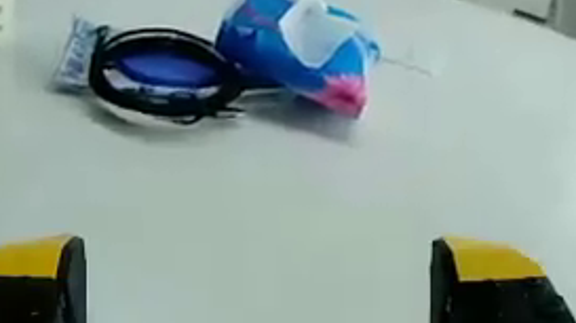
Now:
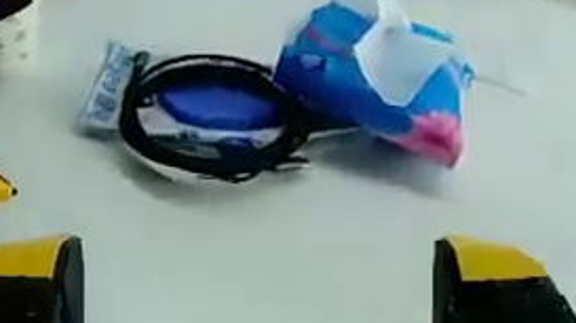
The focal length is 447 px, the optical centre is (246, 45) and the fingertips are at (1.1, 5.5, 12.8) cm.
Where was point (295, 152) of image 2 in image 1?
[231, 103]
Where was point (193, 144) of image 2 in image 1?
[148, 96]
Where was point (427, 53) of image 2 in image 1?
[338, 29]
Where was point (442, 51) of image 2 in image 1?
[350, 28]
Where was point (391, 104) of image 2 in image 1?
[308, 66]
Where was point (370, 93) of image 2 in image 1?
[291, 59]
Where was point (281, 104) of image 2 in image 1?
[221, 69]
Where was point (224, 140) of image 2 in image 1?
[174, 94]
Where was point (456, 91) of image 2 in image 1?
[361, 59]
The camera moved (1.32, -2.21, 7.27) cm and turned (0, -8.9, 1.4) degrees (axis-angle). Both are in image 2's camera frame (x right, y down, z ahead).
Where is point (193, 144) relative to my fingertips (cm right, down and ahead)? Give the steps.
Same point in image 1: (148, 96)
Lens distortion: small
Corrected for the turn = (148, 96) rotated by (0, 8.9, -1.4) degrees = (220, 96)
Shift in y = 96 - 144 = -48 px
Pixels from centre = 96 - 45 = 51 px
Depth = (focal length × move down - pixels from centre × move ahead) / shift = (447 × (-2.21) - 51 × 7.27) / (-48) = (-987.87 - 370.77) / (-48) = -1358.64 / (-48) = 28.3 cm
Right of the camera ≈ -3.5 cm
Down from the camera ≈ 6.4 cm
Offset = (right, down, depth) - fingertips = (-3.5, 6.4, 28.3) - (1.1, 5.5, 12.8) = (-4.6, 0.9, 15.5) cm
Between the fingers? no
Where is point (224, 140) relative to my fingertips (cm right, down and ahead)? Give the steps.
Same point in image 1: (174, 94)
Lens distortion: small
Corrected for the turn = (174, 94) rotated by (0, 8.9, -1.4) degrees = (245, 94)
Shift in y = 94 - 140 = -46 px
Pixels from centre = 94 - 45 = 49 px
Depth = (focal length × move down - pixels from centre × move ahead) / shift = (447 × (-2.21) - 49 × 7.27) / (-46) = (-987.87 - 356.23) / (-46) = -1344.1 / (-46) = 29.2 cm
Right of the camera = (x - centre x) × depth / focal length = (224 - 246) × 29.2 / 447 = -1.4 cm
Down from the camera = (y - centre y) × depth / focal length = (140 - 45) × 29.2 / 447 = 6.2 cm
Offset = (right, down, depth) - fingertips = (-1.4, 6.2, 29.2) - (1.1, 5.5, 12.8) = (-2.5, 0.7, 16.4) cm
Between the fingers? no
